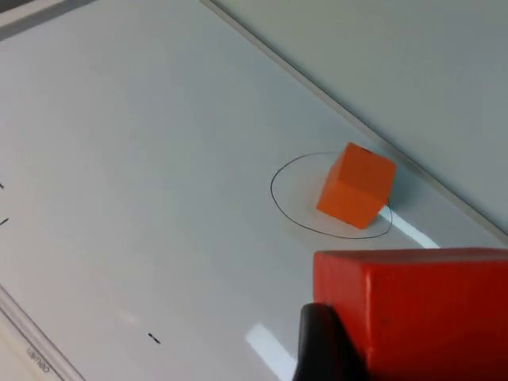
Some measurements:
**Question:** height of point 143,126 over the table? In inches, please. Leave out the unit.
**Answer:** 0.0

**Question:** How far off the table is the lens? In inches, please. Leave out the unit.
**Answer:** 15.2

